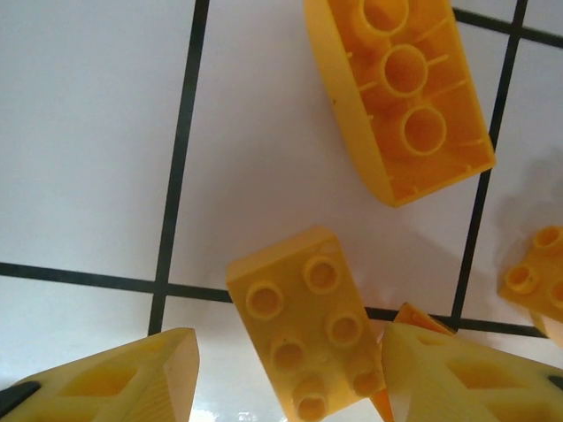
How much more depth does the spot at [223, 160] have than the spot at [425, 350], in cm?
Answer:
3.4
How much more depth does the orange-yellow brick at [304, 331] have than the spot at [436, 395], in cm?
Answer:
3.2
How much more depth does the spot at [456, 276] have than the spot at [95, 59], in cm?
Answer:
2.2
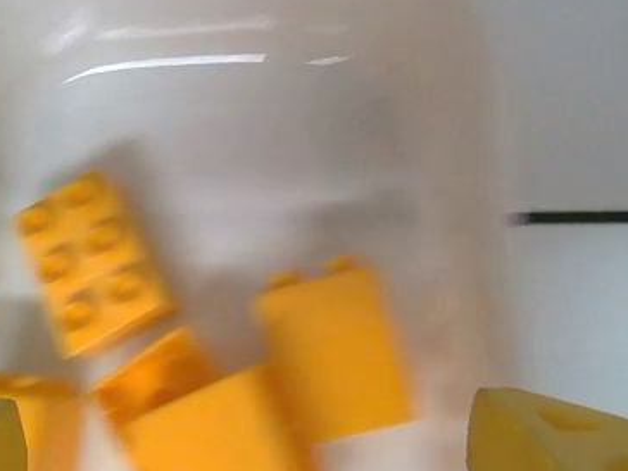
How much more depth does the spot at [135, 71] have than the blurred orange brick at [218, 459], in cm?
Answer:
5.8
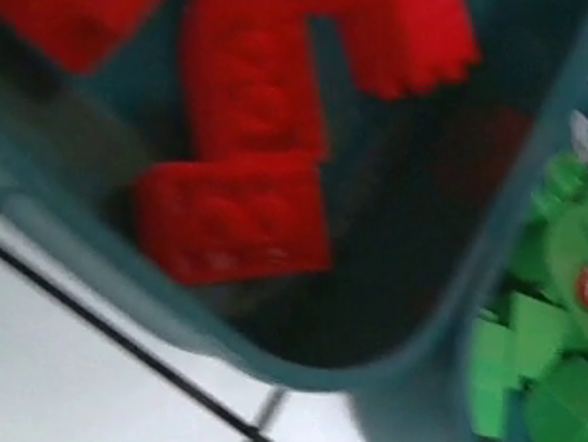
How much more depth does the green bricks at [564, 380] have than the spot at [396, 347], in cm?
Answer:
10.5
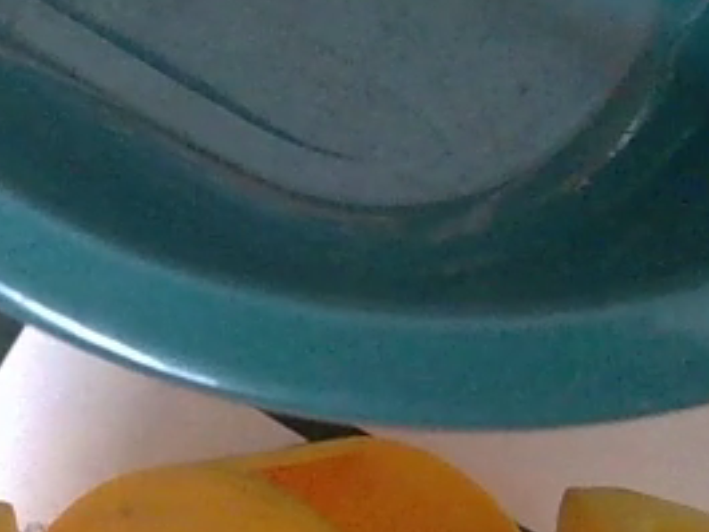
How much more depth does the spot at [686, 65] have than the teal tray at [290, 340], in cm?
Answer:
6.4
